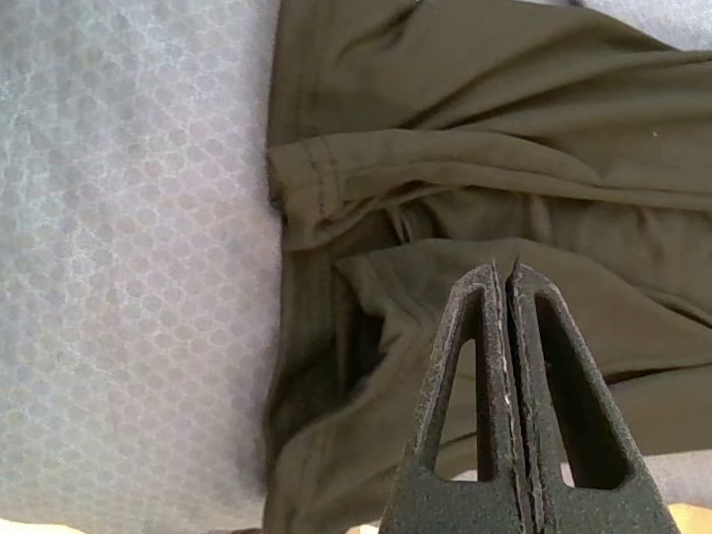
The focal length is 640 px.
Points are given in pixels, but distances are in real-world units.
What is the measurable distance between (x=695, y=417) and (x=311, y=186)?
225 millimetres

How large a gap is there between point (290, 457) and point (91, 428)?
0.264 ft

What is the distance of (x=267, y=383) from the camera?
27.2 cm

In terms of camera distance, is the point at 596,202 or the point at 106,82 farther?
the point at 596,202

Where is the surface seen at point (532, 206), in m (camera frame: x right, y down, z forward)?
(0.079, -0.027, 0.285)

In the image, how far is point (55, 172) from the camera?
251mm

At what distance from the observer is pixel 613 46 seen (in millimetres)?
298

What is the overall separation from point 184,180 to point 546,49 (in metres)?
0.163

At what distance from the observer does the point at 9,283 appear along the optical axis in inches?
9.94

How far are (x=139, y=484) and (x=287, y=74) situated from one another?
0.575ft

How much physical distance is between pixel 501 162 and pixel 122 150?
0.478 ft

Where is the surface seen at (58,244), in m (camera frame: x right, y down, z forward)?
(-0.106, -0.007, 0.251)

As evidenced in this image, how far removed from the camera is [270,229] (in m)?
0.265

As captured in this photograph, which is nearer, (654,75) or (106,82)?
(106,82)

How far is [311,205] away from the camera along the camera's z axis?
0.784 ft

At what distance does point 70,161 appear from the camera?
9.91 inches

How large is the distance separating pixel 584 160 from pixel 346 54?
0.376 ft

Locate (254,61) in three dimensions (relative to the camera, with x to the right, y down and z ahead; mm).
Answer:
(-38, -79, 266)

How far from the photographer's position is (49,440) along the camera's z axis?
26.2 cm

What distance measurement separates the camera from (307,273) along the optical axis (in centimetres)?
26.4
